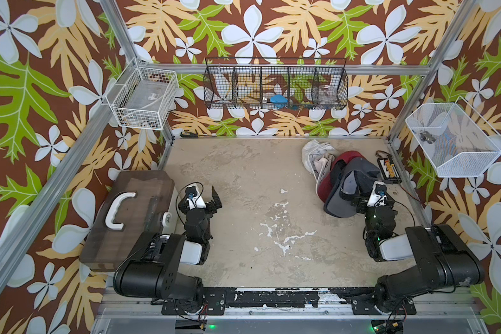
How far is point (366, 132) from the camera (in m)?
1.27
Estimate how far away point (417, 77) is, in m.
1.00
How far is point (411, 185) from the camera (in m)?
1.11
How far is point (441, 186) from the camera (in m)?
0.91
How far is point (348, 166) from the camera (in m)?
0.90
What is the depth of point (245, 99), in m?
1.11
